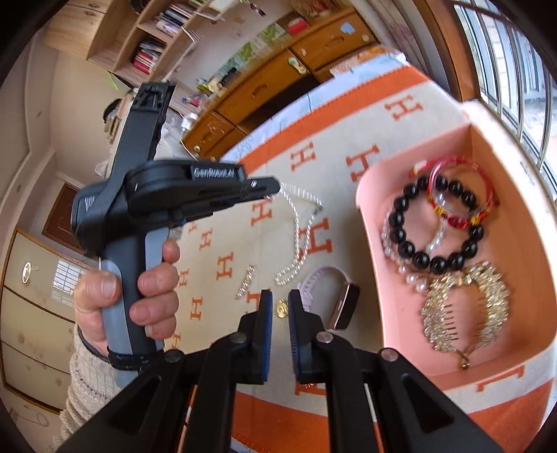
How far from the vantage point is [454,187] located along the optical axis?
129mm

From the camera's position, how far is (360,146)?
23.3cm

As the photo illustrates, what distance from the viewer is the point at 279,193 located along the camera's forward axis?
0.308m

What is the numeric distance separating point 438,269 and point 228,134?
1188 millimetres

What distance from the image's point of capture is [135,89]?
88.6 cm

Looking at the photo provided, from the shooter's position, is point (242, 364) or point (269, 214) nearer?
point (242, 364)

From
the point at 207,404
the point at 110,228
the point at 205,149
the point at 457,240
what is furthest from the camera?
the point at 205,149

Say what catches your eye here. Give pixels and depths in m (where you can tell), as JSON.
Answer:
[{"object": "small crystal pin", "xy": [245, 281], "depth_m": 0.285}, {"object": "gold comb", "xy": [470, 307]}, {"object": "pink box", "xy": [379, 195], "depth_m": 0.176}, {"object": "pearl necklace", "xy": [299, 240]}, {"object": "gold coin", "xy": [281, 309], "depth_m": 0.226}, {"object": "black bead bracelet", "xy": [432, 260]}]

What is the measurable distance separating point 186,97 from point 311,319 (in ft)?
5.521

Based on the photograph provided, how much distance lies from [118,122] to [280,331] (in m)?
1.782

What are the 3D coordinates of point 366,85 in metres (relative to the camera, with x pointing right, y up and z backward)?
(0.146, 0.258, -0.264)

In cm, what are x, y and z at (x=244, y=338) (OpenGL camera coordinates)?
(-1.4, -3.9, -7.7)

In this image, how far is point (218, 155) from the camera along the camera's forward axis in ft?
3.914

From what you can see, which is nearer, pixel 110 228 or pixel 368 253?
pixel 110 228

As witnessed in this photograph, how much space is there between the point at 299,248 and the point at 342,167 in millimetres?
112

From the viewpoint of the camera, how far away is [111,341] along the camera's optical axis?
0.099m

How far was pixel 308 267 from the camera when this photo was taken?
0.223 m

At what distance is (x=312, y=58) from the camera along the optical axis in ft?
2.092
